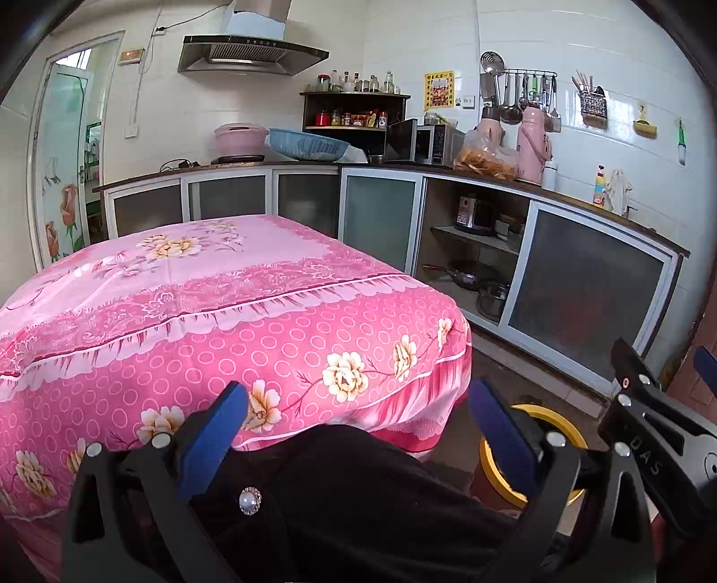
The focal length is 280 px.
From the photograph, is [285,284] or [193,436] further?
[285,284]

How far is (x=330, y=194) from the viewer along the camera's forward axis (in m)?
1.634

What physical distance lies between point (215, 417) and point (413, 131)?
4.870 ft

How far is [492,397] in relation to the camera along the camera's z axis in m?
0.090

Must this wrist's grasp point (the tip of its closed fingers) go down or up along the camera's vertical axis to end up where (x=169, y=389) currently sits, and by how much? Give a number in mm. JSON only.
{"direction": "down", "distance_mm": 29}

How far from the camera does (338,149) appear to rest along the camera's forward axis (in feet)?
4.848

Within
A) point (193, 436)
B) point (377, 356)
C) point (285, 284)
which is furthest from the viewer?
point (285, 284)

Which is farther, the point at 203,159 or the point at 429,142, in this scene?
the point at 203,159

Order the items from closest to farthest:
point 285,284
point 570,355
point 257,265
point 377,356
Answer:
1. point 377,356
2. point 285,284
3. point 257,265
4. point 570,355

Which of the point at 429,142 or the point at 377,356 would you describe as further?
the point at 429,142

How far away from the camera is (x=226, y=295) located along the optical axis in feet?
1.026

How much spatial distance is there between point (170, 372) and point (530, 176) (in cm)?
138.4

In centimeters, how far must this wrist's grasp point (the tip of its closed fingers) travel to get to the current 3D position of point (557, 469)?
9.8

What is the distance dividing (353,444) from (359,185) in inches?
58.97

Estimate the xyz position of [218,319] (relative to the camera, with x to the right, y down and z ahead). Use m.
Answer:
(-0.142, 0.014, 0.254)

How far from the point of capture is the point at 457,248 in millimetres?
1526

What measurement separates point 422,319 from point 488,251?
1454mm

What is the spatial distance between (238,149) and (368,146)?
41.79 inches

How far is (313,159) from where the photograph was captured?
4.726ft

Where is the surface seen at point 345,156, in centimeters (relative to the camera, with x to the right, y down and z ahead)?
(-8.9, -101.9, 169.4)

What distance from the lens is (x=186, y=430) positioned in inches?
2.79

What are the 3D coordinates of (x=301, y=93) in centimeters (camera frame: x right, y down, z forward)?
(-43.2, -162.1, 162.3)

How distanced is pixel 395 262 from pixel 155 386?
1347 millimetres

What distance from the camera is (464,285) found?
4.664 feet

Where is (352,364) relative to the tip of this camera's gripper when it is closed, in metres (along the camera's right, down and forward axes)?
(-0.005, 0.022, 0.130)

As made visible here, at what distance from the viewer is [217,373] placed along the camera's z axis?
19.2cm

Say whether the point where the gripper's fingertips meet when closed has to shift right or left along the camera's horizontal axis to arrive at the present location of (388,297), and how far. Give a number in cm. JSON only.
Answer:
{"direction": "right", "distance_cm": 3.9}
